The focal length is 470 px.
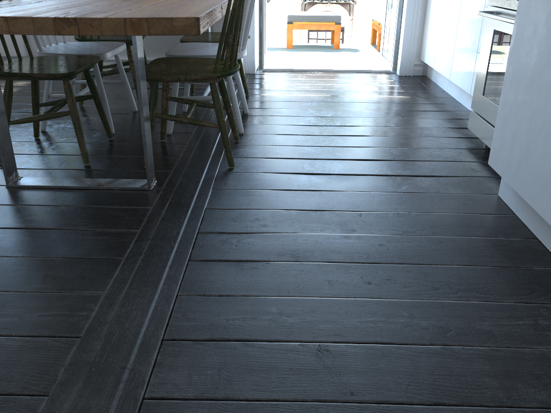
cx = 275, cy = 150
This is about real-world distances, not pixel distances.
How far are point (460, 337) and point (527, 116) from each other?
81 cm

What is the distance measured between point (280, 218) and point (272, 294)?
0.44m

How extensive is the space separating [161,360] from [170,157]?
130 centimetres

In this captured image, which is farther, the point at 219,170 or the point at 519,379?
the point at 219,170

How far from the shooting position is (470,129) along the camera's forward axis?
2573mm

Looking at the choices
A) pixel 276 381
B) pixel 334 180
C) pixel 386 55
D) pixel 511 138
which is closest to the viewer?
pixel 276 381

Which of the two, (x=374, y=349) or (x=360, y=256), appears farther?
(x=360, y=256)

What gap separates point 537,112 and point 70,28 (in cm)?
161

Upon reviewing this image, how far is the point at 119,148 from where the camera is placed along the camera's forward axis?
243 centimetres

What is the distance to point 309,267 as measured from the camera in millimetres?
1490

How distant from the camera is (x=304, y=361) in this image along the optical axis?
3.74 ft

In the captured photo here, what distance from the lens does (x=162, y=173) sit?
7.05 ft

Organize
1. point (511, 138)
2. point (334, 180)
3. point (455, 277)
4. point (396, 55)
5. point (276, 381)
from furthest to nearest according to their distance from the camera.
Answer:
point (396, 55), point (334, 180), point (511, 138), point (455, 277), point (276, 381)

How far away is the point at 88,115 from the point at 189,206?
144cm

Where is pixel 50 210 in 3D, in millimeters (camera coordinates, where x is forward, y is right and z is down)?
(1820, -865, 233)

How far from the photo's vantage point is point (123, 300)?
1331 mm

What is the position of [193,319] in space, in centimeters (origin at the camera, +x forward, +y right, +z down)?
(127, -22, 45)

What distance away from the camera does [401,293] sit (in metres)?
1.38

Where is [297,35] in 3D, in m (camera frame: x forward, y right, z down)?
(12.13, 0.56, -2.93)

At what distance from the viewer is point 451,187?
205cm

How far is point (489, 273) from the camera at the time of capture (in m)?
1.47

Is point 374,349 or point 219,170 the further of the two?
point 219,170

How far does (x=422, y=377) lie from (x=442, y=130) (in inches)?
73.9
